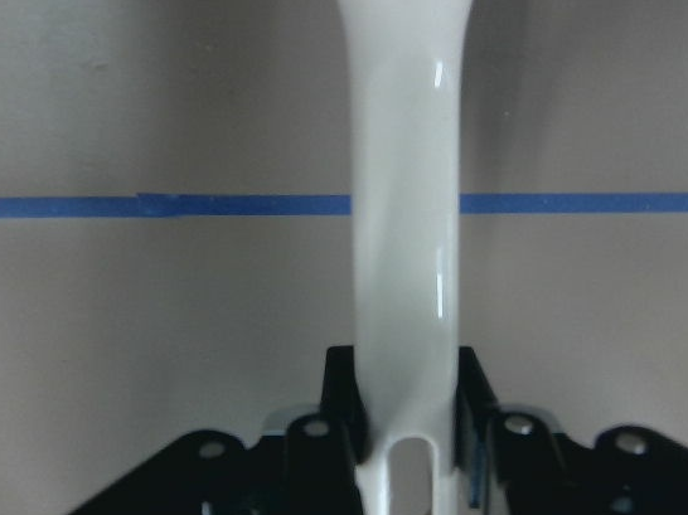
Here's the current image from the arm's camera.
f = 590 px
Work out how far the point at 90,34 is from the camera's viewpoint.
[a] 5.5 in [b] 8.3 in [c] 3.7 in

b

Roughly how far is the point at 256,61 from the point at 68,302 in the actual scene?
[a] 9.1 in [b] 5.7 in

b

Along the viewing direction, how far away is the point at 544,252?
[a] 3.4 in [b] 7.2 in [c] 4.9 in [d] 10.6 in

d

Do you think the point at 124,272 or the point at 528,22 is closer to the camera?
[a] the point at 124,272 [b] the point at 528,22

b

How much distance separates the camera from the point at 256,61?
[a] 8.6 in [b] 15.4 in [c] 27.9 in [d] 4.7 in

a

Report the depth value at the point at 623,321.
[a] 42.5 in [b] 81.4 in [c] 22.2 in [d] 11.6 in

d

Distance between the point at 90,34 and the point at 528,22 please
[a] 11.3 in [b] 20.4 in [c] 6.3 in [d] 36.9 in

c

What's the 3D distance the point at 124,272 to the point at 544,252?
[a] 1.6 in [b] 3.5 in [c] 7.5 in

c

